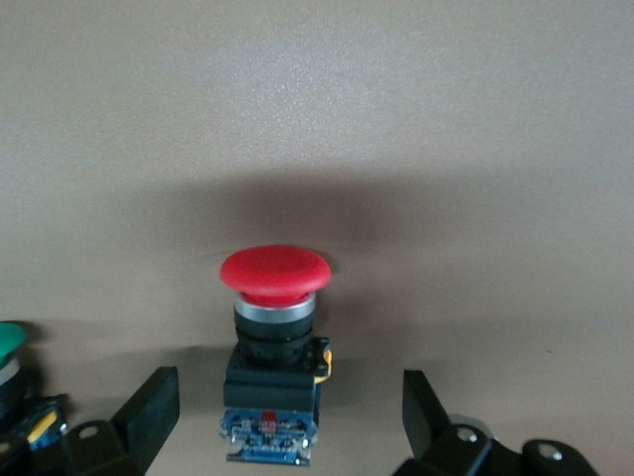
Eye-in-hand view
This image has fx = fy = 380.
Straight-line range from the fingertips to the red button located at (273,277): 2.2 inches.
